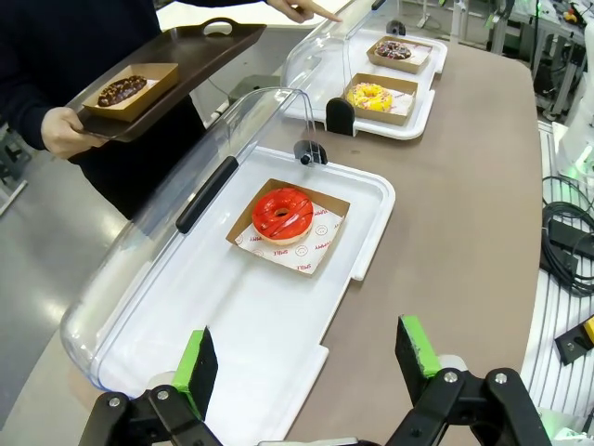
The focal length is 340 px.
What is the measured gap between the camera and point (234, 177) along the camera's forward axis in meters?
0.58

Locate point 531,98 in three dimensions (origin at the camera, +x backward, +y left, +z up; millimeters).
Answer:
(-644, -582, 320)

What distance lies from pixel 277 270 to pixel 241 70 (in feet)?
7.88

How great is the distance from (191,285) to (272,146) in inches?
11.47

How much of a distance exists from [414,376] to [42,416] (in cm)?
60.4

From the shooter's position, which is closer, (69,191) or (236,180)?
(236,180)

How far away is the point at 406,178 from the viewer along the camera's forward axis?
545 millimetres

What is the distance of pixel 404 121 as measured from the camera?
1.955 feet

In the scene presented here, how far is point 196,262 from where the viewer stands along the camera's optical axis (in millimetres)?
499

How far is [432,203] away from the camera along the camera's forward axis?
1.671 ft

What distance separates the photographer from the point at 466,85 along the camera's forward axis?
68.5 centimetres

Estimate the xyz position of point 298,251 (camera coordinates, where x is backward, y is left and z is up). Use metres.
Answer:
(-0.482, -0.003, -0.034)

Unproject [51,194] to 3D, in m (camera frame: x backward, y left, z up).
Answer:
(-2.148, 1.924, 0.258)

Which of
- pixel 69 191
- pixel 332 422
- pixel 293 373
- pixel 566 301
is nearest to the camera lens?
pixel 332 422

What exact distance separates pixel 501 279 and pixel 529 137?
0.36m

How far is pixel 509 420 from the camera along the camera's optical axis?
68mm

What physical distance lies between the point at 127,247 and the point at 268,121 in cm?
21.7

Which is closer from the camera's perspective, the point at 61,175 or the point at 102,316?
the point at 102,316

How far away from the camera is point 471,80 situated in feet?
2.29

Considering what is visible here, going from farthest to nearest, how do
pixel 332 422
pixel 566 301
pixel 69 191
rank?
1. pixel 69 191
2. pixel 566 301
3. pixel 332 422

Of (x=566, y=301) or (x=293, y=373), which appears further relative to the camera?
(x=566, y=301)

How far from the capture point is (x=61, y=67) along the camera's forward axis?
434mm

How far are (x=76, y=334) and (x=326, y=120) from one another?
1.791ft
